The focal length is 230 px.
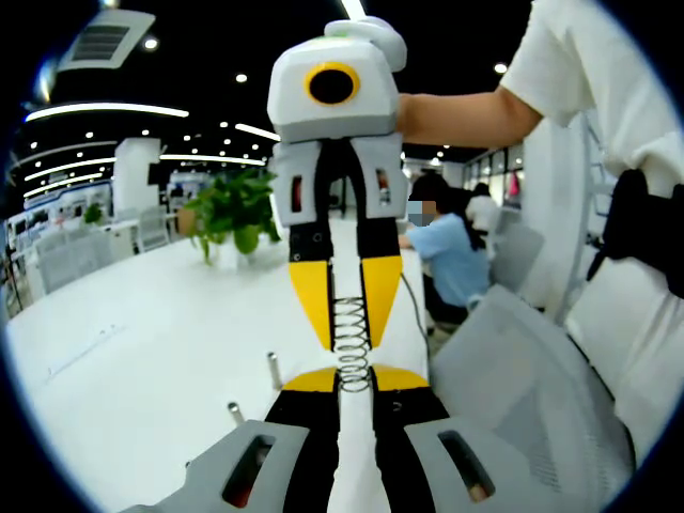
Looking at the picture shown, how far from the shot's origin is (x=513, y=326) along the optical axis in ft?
0.67

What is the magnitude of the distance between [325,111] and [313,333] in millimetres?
352

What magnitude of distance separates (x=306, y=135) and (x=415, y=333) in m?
0.37

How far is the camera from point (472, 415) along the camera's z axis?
0.18m

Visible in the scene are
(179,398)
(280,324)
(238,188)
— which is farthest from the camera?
(238,188)

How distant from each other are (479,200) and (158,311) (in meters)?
2.69

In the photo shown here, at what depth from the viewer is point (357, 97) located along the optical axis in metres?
0.10

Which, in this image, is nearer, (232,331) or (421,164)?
(232,331)

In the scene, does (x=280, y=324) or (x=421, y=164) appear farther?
(x=421, y=164)

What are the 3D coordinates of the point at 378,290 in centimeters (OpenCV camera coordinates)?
(1.4, 1.4, 11.2)

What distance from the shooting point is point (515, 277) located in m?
1.20

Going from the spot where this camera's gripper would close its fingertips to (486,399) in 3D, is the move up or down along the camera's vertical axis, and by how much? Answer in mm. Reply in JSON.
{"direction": "down", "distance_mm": 94}

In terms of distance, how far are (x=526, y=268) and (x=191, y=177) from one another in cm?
661.8

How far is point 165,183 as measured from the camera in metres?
2.65

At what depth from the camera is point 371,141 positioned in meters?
0.13

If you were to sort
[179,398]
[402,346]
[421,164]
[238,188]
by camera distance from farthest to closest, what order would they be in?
[421,164]
[238,188]
[402,346]
[179,398]

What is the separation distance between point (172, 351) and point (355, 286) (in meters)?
0.45

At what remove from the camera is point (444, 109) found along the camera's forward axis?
0.639 feet

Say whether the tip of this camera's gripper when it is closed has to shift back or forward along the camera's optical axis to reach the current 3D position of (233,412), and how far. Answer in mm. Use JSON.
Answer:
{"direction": "forward", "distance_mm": 41}

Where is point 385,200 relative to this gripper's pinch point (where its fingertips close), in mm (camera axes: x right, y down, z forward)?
(16, -93, 8)

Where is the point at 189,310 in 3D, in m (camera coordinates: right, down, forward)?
(-0.351, 0.108, 0.399)

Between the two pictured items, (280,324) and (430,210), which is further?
(430,210)

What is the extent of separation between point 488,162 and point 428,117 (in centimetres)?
601.0

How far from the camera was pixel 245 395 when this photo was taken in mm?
232

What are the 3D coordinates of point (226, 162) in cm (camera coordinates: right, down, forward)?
(-337.9, -268.5, 510.4)

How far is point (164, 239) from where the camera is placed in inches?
90.14

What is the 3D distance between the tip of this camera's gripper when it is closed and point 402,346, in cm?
27.1
